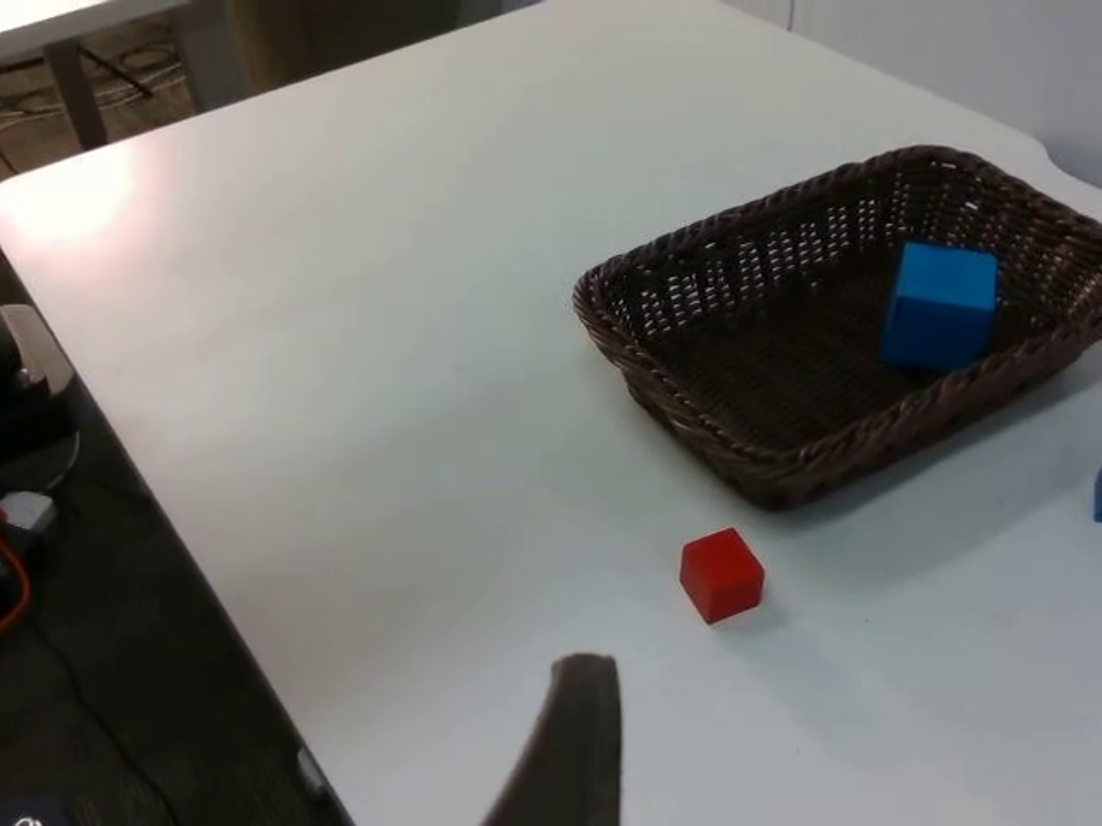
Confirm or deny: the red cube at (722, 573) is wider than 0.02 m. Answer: yep
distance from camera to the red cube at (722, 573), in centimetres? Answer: 48.9 cm
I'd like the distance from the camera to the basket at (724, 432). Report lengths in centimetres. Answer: 51.7 cm
